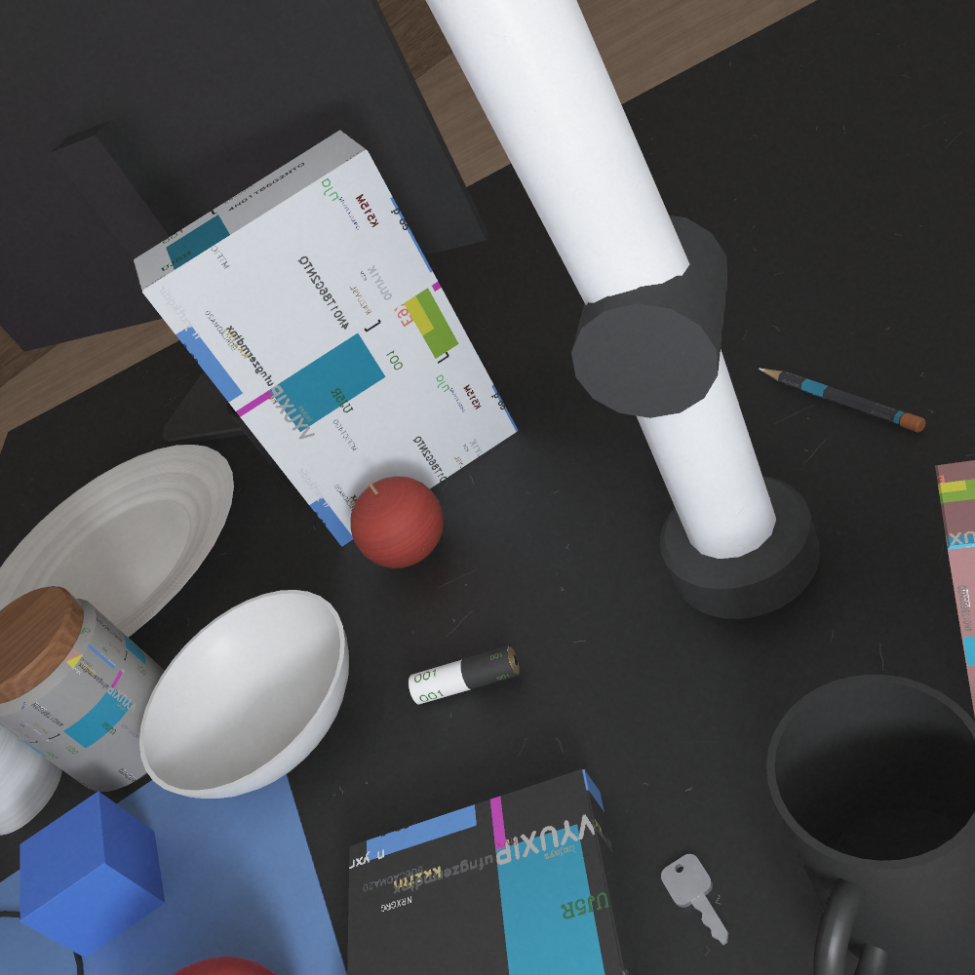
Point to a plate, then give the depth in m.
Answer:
[128, 534], 0.850 m

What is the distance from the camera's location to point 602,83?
354 millimetres

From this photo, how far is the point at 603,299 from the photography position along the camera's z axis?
1.323ft

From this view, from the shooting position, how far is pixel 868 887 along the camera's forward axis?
0.316m

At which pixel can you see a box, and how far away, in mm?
(328, 331), 623 mm

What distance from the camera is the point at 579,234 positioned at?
38.2cm

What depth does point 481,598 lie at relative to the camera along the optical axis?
615 millimetres

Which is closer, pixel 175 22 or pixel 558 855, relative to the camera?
pixel 558 855

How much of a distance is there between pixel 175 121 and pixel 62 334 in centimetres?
33.7

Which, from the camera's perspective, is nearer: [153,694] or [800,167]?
[153,694]

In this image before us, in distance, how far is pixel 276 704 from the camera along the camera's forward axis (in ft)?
2.026

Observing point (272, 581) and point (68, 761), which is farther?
point (272, 581)

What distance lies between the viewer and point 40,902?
514 millimetres

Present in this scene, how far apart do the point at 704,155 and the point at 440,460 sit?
432 mm

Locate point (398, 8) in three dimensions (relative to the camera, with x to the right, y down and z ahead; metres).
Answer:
(-0.321, -1.725, 3.394)

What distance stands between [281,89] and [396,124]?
0.297 feet

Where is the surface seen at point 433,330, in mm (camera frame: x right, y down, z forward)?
(-37, -109, 652)

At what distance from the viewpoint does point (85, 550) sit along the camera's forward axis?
2.831 ft

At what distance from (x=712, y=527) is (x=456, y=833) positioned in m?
0.203
